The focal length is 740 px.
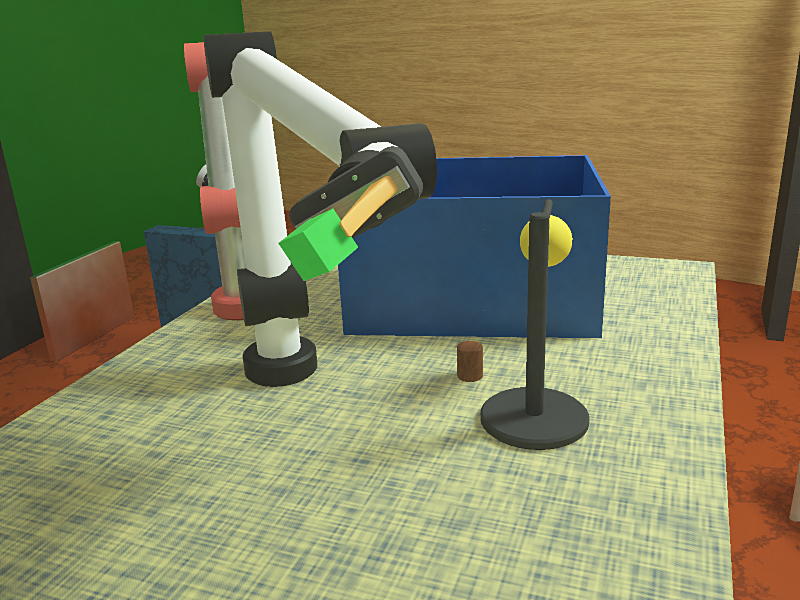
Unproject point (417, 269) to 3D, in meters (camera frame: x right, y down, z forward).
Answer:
(0.026, -0.046, 1.114)

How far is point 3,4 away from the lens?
383.0 centimetres

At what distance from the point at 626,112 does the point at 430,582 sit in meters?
3.55

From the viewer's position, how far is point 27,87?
400.7 centimetres

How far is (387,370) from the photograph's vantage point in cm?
105.1

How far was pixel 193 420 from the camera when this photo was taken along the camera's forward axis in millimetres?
946

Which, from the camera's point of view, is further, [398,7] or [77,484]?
[398,7]

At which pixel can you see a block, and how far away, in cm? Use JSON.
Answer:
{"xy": [318, 245], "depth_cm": 53.5}

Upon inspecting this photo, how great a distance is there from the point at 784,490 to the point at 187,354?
6.117 feet

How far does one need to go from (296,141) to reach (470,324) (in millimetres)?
4316

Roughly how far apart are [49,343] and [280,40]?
274.4cm

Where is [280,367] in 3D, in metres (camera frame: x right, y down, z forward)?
(-0.163, 0.092, 1.006)

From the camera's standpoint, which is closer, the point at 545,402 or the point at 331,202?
the point at 331,202

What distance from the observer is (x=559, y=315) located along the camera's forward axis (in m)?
1.11

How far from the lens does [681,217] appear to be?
3812mm

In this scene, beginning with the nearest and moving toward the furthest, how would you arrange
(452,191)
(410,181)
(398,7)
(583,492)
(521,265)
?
1. (410,181)
2. (583,492)
3. (521,265)
4. (452,191)
5. (398,7)

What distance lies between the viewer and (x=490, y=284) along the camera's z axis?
1.11 m

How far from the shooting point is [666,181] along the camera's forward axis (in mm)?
3796
